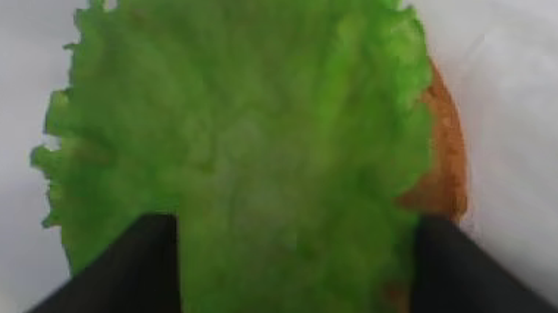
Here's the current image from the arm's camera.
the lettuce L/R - Left.
